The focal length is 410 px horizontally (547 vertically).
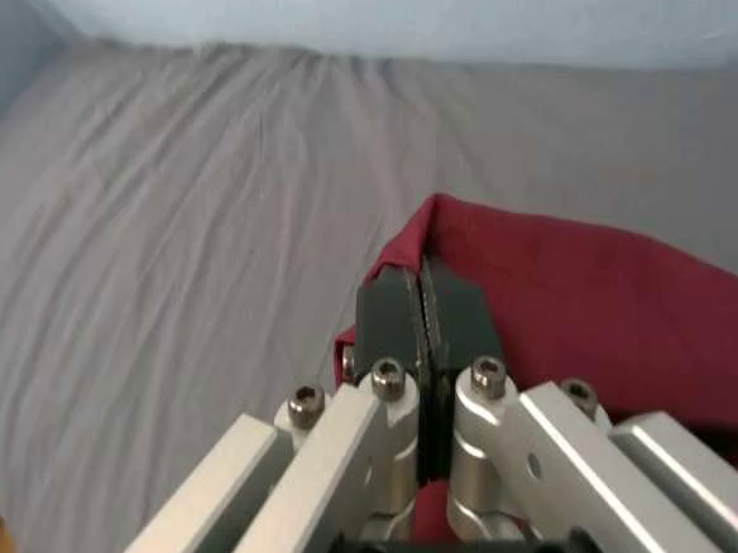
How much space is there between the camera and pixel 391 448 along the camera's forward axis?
86mm

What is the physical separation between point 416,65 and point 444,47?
3.7 centimetres

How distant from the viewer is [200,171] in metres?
0.53

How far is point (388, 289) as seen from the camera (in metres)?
0.12

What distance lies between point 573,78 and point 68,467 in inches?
23.24

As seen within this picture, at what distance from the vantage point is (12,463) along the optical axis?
44.6 cm

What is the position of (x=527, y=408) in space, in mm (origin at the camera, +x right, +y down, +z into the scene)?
(29, 18, 76)

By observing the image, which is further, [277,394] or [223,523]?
[277,394]

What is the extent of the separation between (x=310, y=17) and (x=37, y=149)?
536mm

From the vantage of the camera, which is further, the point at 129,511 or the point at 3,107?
the point at 3,107

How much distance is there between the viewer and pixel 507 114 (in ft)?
1.34

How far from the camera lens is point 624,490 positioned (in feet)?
0.20

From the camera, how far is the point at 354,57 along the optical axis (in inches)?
22.06

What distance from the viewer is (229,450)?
74 millimetres

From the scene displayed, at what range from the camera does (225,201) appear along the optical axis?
1.594 feet

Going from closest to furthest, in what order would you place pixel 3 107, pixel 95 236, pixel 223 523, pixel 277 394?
pixel 223 523, pixel 277 394, pixel 95 236, pixel 3 107

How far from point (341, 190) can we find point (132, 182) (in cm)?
32.8

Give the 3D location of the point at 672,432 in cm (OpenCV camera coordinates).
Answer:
(5.3, 2.1, 7.1)

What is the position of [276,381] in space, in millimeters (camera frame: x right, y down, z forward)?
(-83, 70, 365)

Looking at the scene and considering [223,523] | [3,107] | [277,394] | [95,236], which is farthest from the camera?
[3,107]

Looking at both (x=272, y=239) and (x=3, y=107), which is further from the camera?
(x=3, y=107)

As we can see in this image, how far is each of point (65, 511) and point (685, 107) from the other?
64.1cm

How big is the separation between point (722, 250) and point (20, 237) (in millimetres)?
831
